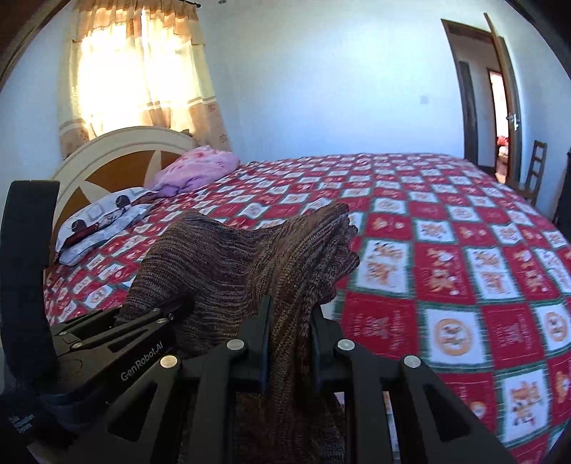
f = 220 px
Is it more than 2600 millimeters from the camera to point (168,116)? No
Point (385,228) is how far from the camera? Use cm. 37.4 centimeters
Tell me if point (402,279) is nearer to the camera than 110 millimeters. No
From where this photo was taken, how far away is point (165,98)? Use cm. 114.5 centimeters
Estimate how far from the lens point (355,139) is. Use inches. 73.5 inches
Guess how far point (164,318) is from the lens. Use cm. 11.8 centimeters
